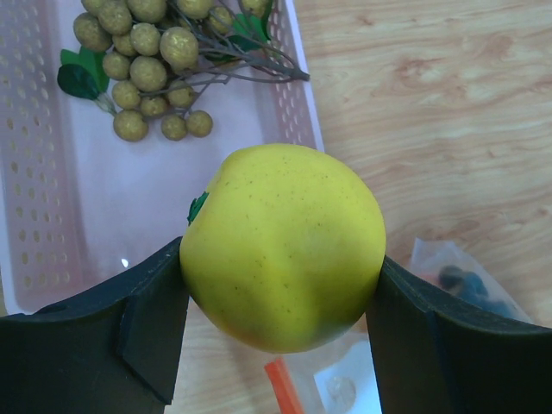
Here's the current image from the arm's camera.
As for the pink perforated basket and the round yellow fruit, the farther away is the pink perforated basket.
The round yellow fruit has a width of 6.8cm.
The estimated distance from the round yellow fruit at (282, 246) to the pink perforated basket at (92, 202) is 24.7cm.
